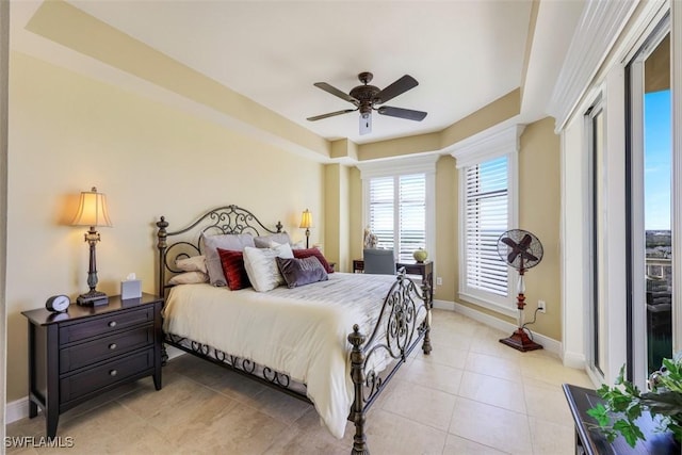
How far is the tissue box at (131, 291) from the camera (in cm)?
234.4
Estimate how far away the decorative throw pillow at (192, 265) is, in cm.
279.1
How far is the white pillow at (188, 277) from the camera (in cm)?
270.9
